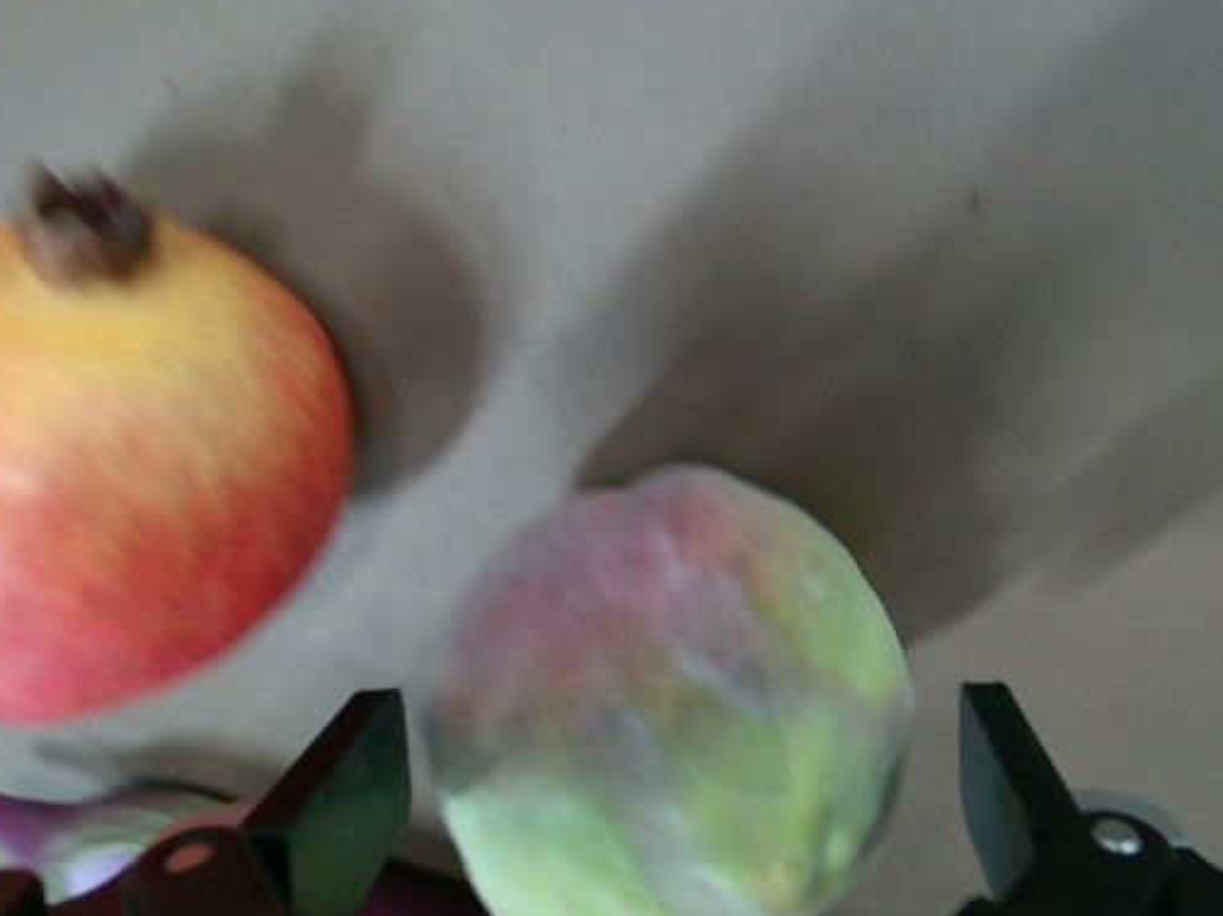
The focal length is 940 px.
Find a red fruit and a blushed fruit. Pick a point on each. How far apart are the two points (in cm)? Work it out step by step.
Red fruit: at (136, 468), depth ≈ 12.2 cm
Blushed fruit: at (674, 699), depth ≈ 12.8 cm
Gap across the image ≈ 7.7 cm
Depth gap = 12.8 − 12.2 = 0.6 cm
Distance = √(gap across the image² + depth gap²) = √(7.7² + 0.6²) = 7.7 cm
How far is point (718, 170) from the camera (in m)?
0.157
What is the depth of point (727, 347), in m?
0.167
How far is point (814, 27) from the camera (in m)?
0.148
